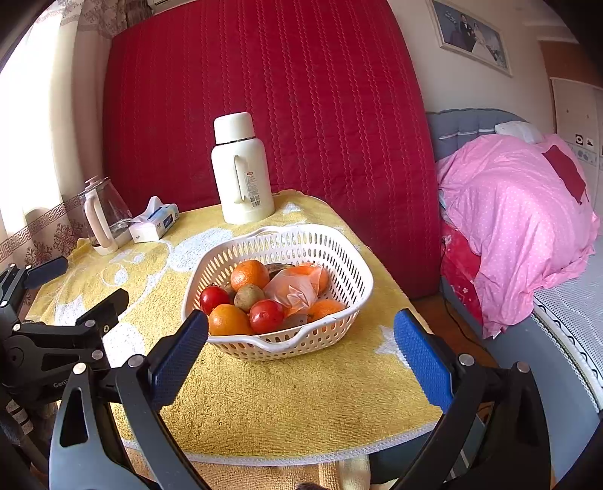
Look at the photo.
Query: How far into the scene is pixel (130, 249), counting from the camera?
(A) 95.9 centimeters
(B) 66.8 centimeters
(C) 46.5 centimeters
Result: (C) 46.5 centimeters
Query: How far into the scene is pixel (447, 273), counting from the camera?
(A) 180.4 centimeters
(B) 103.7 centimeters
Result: (B) 103.7 centimeters
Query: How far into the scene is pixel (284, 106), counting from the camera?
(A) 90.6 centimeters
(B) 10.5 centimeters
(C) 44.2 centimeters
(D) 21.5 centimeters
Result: (A) 90.6 centimeters
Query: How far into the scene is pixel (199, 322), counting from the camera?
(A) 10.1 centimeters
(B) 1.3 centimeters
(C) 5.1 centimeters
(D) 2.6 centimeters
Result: (A) 10.1 centimeters
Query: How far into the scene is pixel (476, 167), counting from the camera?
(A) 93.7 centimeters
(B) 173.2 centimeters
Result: (A) 93.7 centimeters
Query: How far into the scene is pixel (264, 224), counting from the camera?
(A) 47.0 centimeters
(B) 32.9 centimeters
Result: (A) 47.0 centimeters
